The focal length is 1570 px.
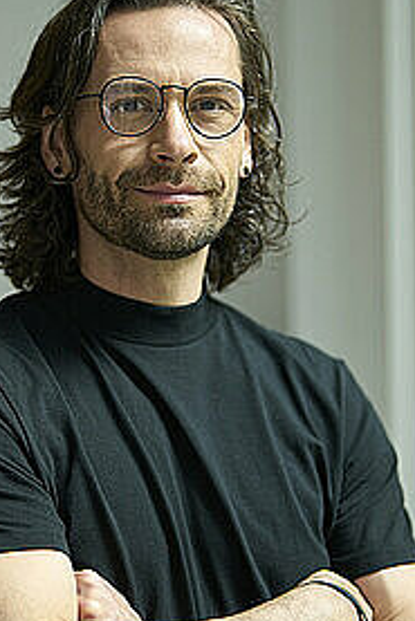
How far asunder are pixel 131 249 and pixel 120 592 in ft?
0.89

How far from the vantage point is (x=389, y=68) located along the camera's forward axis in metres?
2.20

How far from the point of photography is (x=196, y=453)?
4.12 ft

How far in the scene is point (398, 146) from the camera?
7.19 feet

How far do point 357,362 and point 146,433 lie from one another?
1085 mm

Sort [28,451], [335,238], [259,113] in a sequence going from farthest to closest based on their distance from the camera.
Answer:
[335,238], [259,113], [28,451]

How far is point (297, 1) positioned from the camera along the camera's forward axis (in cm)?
230

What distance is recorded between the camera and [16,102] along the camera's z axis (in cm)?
136

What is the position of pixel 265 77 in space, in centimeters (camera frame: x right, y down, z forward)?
(5, -21, 140)

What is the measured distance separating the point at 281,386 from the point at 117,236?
0.68ft

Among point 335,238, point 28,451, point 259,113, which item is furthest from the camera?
point 335,238

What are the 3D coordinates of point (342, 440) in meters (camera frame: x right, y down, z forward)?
(0.11, 0.11, 1.33)

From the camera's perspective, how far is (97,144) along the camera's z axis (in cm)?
125

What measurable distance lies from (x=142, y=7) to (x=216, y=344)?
29cm

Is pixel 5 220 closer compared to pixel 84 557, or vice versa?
pixel 84 557

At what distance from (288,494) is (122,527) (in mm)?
147

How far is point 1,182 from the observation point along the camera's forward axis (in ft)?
4.67

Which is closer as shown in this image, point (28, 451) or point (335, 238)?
point (28, 451)

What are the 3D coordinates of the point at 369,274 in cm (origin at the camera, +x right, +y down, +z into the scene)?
(24, -5, 231)

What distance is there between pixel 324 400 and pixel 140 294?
0.61 feet

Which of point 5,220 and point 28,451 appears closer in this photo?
point 28,451

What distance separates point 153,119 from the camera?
1.23 metres

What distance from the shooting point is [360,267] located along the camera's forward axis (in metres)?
2.31
